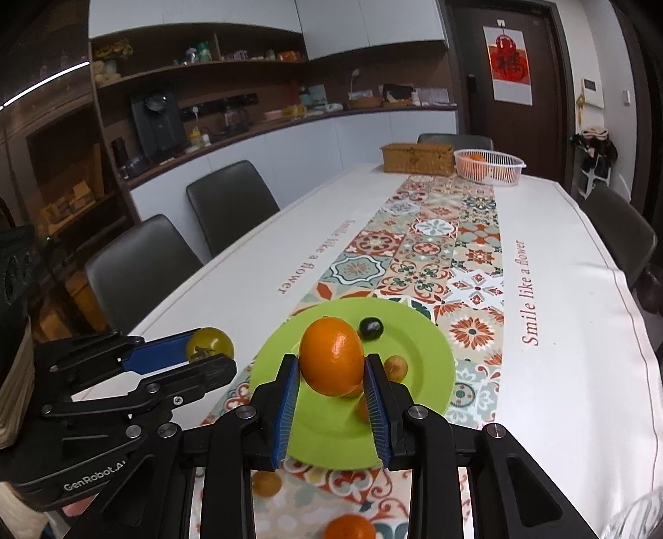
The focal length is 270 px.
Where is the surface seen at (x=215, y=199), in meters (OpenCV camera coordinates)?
(-0.476, -0.297, 1.009)

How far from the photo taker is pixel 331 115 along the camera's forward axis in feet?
5.830

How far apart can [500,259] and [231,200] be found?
101.5 centimetres

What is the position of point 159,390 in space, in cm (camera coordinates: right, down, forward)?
(-7.6, 5.2, 9.1)

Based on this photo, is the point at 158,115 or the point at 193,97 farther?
the point at 193,97

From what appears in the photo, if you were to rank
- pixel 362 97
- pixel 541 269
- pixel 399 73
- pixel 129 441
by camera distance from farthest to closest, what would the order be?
1. pixel 362 97
2. pixel 399 73
3. pixel 541 269
4. pixel 129 441

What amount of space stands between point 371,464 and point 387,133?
1.962 m

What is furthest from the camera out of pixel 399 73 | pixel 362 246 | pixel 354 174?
pixel 399 73

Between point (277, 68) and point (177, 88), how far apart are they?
87.1 centimetres

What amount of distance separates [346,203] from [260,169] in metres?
0.767

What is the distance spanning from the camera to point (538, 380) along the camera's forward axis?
0.212 meters

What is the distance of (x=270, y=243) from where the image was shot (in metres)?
0.600

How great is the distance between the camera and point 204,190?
976mm

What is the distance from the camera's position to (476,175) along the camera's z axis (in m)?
0.756

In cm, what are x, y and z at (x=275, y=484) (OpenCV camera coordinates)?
(-4.8, 18.1, 16.9)

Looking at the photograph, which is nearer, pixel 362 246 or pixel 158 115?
pixel 362 246

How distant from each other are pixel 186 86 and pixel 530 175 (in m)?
2.588

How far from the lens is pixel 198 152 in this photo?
97.3 cm

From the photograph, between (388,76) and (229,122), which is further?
(388,76)

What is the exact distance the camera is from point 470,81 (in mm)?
1525

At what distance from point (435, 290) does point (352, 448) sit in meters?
0.253

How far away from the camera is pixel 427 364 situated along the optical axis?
25.5 cm

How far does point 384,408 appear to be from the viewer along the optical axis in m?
0.078
